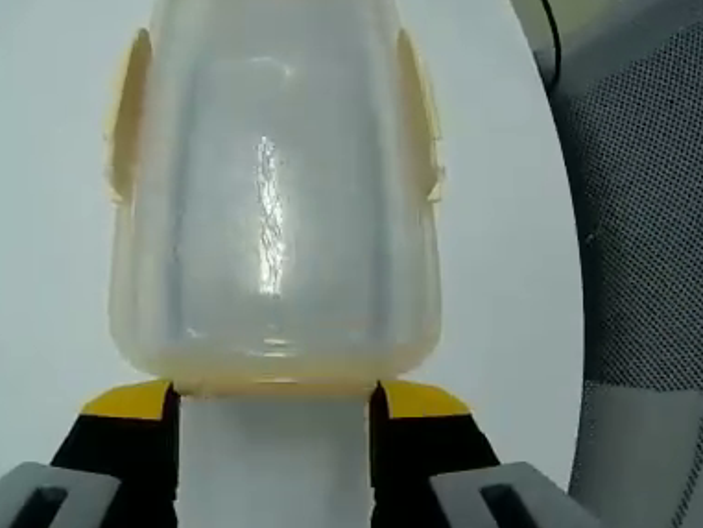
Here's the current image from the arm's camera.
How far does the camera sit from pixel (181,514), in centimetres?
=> 16.0cm
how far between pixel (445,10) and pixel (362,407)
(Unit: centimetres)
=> 26.7cm
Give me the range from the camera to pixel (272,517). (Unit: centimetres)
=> 16.8cm
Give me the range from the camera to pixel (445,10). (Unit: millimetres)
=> 239mm
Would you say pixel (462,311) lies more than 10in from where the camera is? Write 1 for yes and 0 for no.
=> 0
